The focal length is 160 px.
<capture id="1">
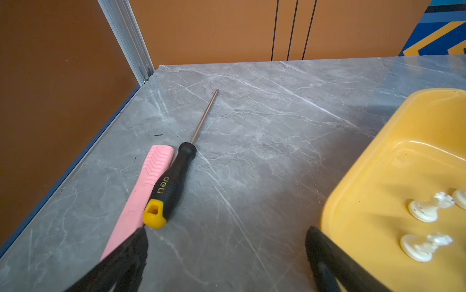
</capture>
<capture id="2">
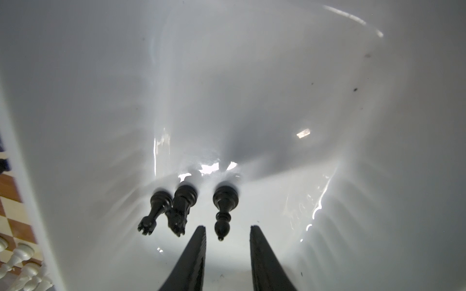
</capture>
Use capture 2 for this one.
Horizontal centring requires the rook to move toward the right.
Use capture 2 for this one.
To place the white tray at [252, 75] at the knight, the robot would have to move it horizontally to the left in the image.
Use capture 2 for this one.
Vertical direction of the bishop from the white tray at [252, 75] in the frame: down
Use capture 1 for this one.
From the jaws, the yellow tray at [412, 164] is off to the right as seen in the photo.
